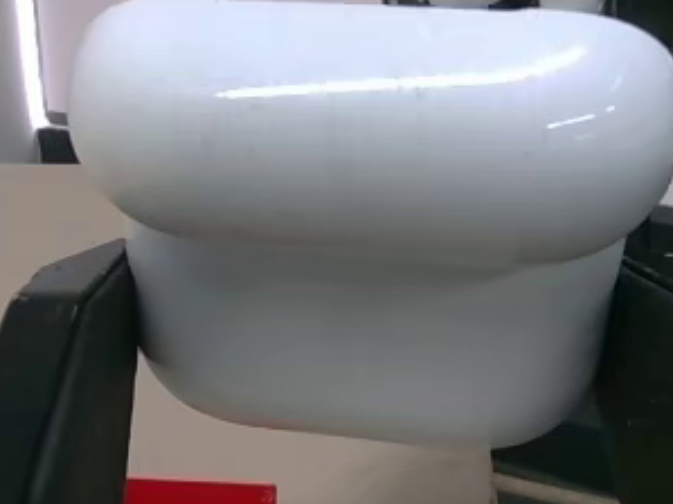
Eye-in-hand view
1. What width must the gripper clear to close on the white case at (x=379, y=223)?
Edge to edge, the white case at (x=379, y=223) spans 4.4 cm.
2. So how far away from us is the white case at (x=379, y=223) in this picture?
The depth at the white case at (x=379, y=223) is 7.5 cm.
